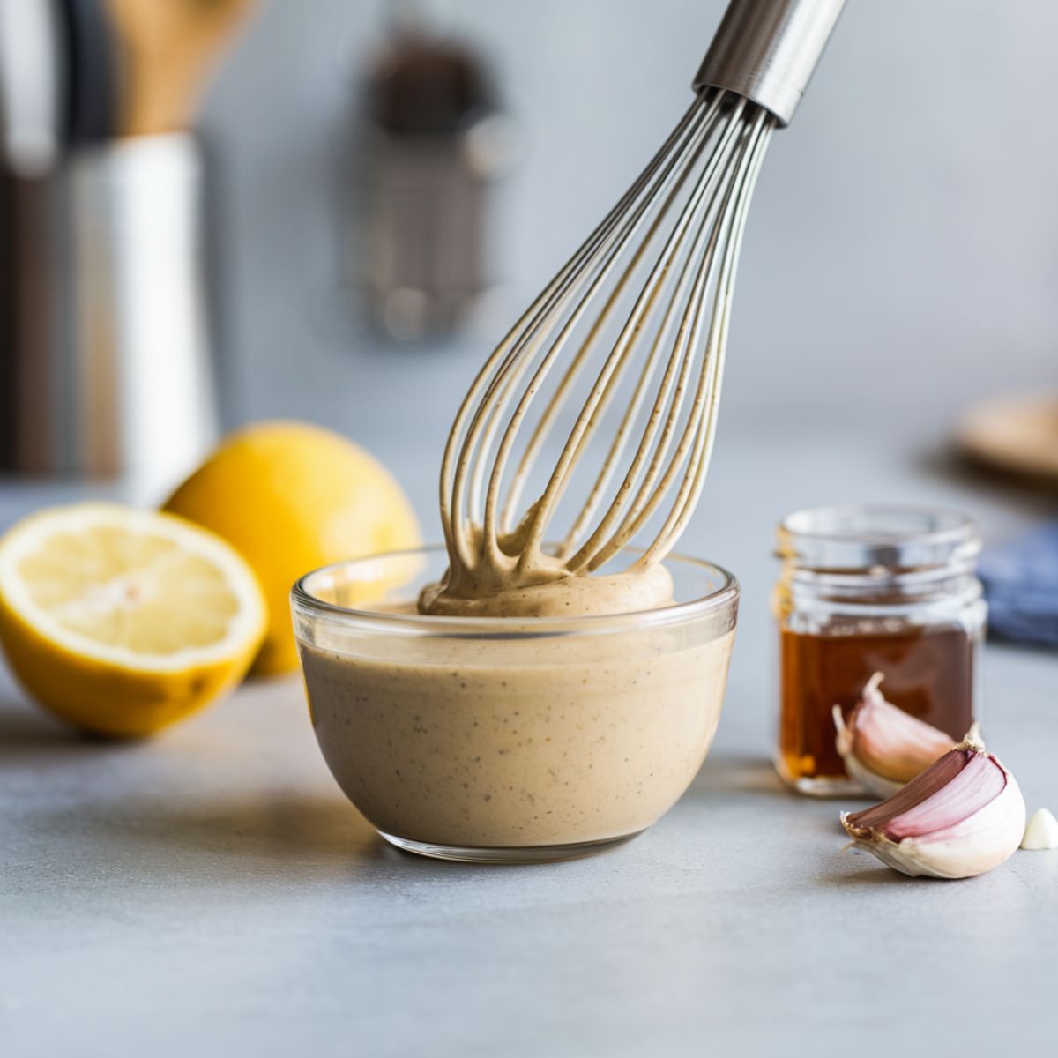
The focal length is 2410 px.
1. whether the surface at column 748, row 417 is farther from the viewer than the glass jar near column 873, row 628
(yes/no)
Yes
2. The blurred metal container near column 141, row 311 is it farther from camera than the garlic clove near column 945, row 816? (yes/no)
Yes
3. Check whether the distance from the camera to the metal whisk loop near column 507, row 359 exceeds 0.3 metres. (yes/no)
Yes
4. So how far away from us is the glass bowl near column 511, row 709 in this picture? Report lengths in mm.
519 millimetres
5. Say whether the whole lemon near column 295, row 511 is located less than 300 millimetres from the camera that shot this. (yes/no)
No
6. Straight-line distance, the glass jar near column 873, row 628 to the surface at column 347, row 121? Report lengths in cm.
58 centimetres
